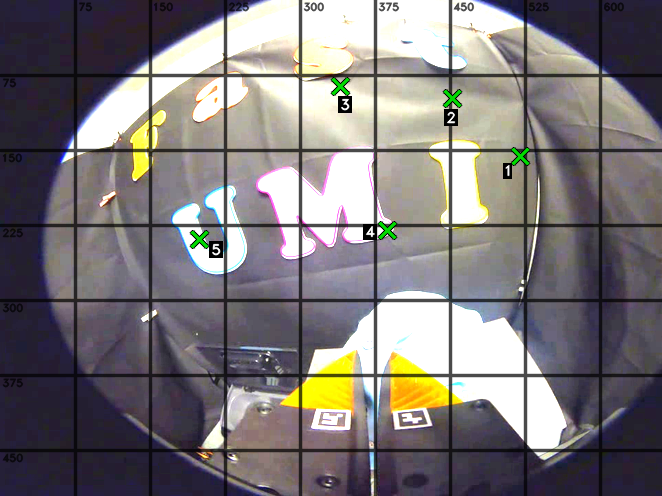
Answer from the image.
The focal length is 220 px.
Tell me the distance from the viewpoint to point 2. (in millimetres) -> Estimated at 461mm.
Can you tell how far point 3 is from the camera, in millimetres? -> The camera is 501mm from point 3.
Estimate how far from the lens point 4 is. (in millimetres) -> 639mm.
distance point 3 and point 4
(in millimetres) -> 552mm
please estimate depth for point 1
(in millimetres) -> Maybe 480mm.
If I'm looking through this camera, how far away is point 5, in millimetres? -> Somewhere near 739mm.
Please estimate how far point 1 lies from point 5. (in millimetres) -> 1209mm or so.
